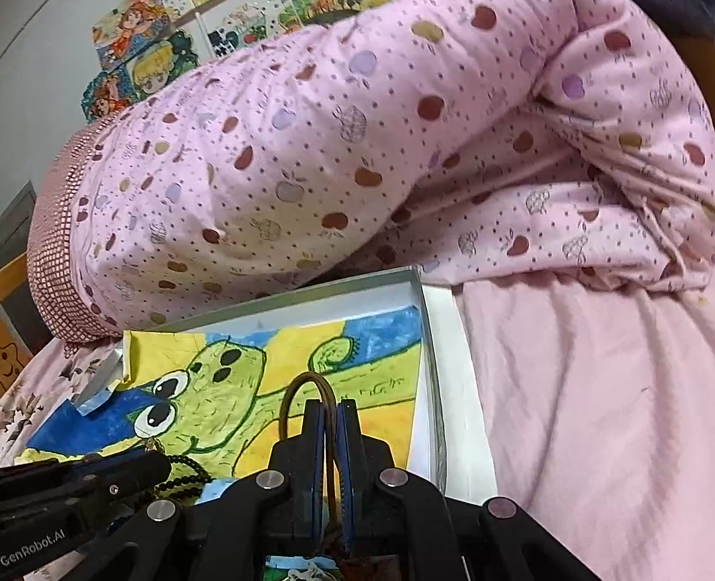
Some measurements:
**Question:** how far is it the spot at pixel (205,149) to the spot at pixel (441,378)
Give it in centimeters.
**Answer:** 25.4 centimeters

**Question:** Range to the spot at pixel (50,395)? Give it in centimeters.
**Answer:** 34.0 centimeters

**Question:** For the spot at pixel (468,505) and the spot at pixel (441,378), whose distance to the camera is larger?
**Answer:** the spot at pixel (441,378)

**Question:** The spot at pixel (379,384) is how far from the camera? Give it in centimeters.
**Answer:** 22.6 centimeters

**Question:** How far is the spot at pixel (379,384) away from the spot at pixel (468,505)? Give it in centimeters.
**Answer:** 15.7 centimeters

